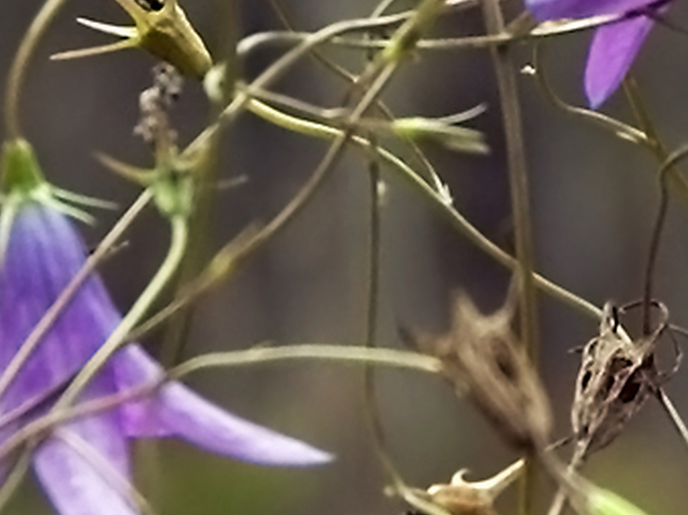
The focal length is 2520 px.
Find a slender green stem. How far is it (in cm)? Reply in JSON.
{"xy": [51, 15], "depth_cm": 16.2}
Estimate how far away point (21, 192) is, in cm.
17.5
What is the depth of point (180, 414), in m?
0.174
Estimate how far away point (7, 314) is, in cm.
17.5
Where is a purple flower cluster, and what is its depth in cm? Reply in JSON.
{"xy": [41, 379], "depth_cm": 17.7}
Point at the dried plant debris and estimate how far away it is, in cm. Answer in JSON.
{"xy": [617, 377], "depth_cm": 18.7}
